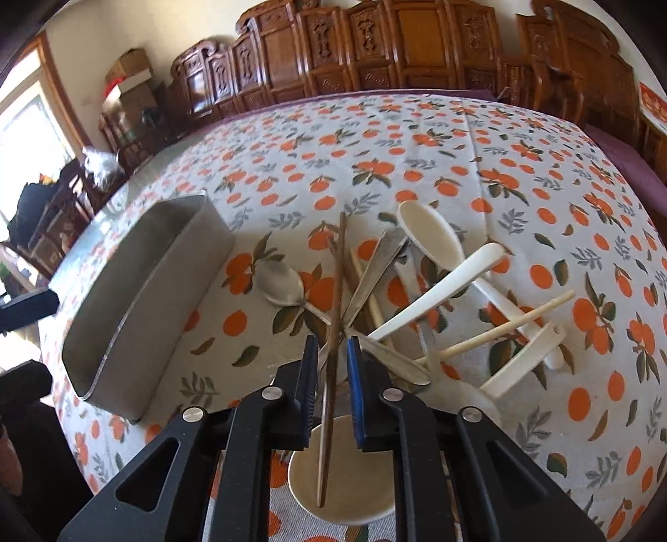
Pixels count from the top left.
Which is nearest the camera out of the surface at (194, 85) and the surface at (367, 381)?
surface at (367, 381)

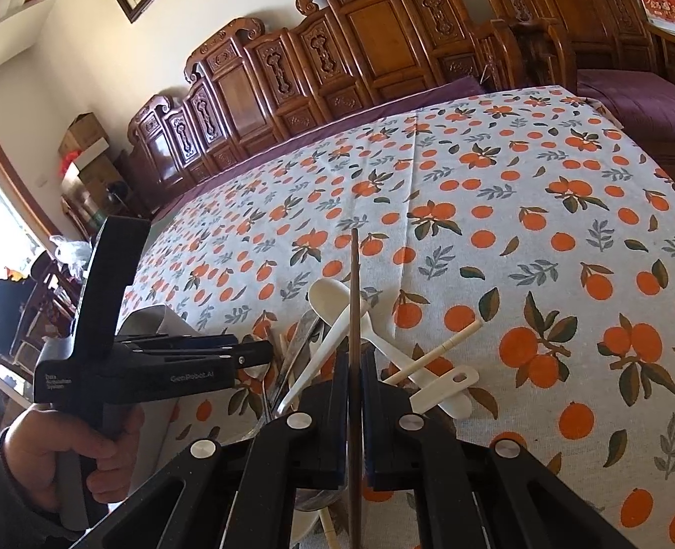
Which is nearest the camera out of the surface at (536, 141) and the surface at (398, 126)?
surface at (536, 141)

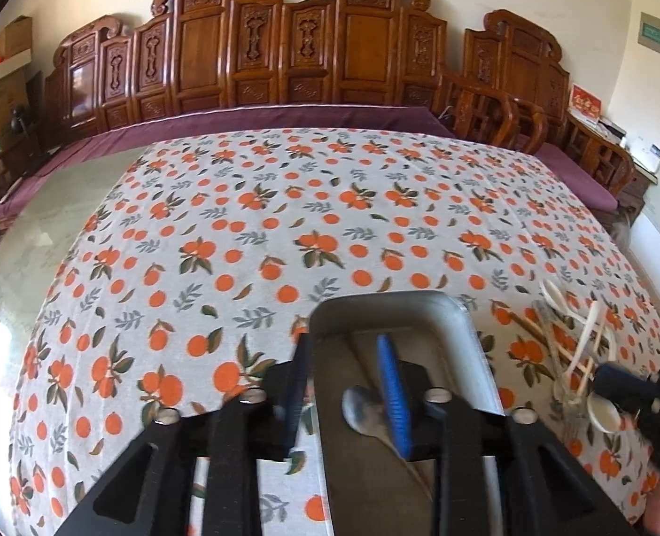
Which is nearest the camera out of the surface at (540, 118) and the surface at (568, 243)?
surface at (568, 243)

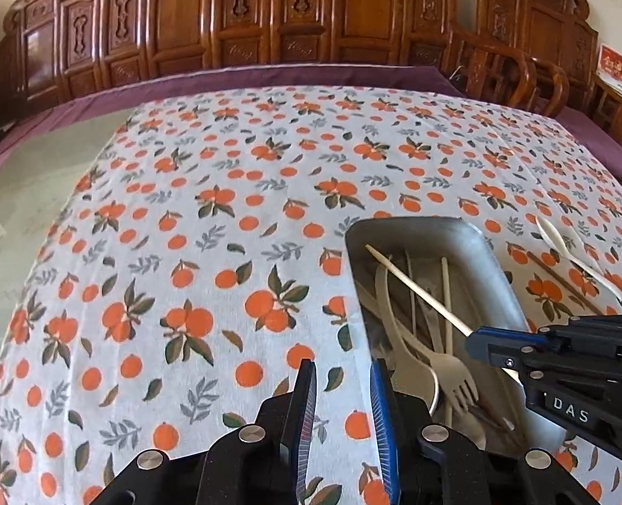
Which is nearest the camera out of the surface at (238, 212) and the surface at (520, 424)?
surface at (520, 424)

